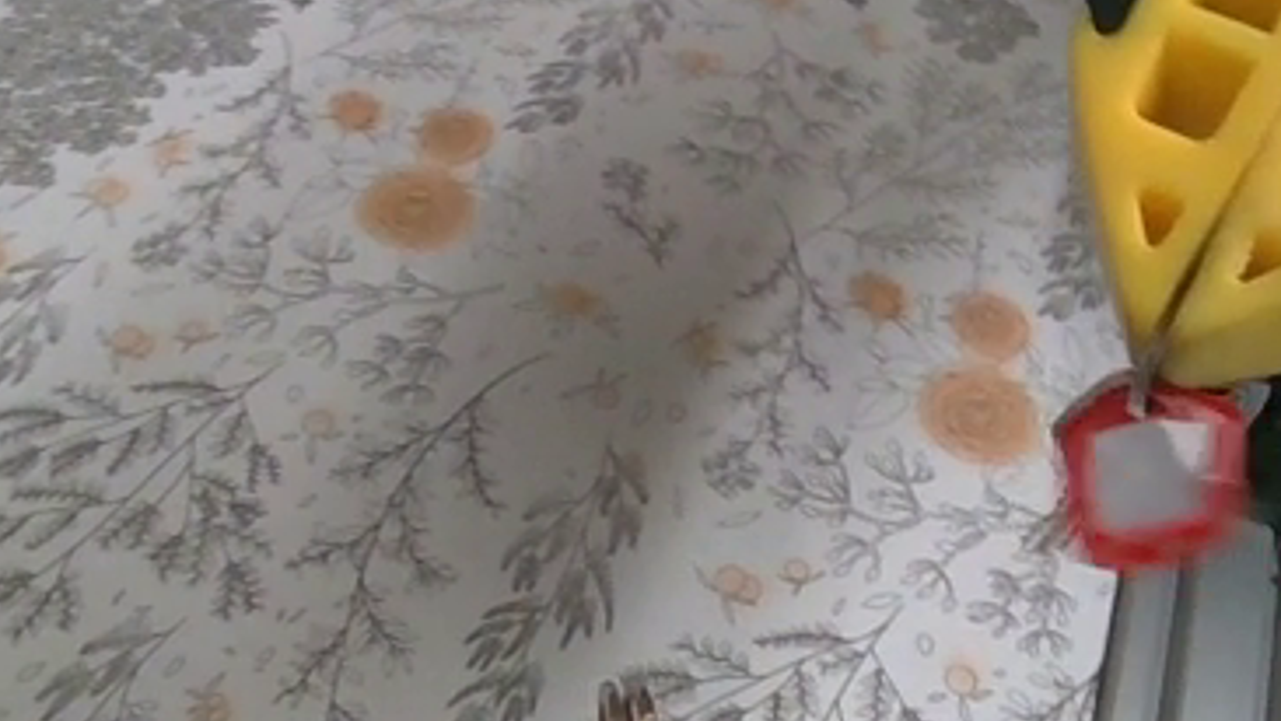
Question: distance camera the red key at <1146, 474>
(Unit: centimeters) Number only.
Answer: 16.0

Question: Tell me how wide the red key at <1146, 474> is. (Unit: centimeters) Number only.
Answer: 2.0

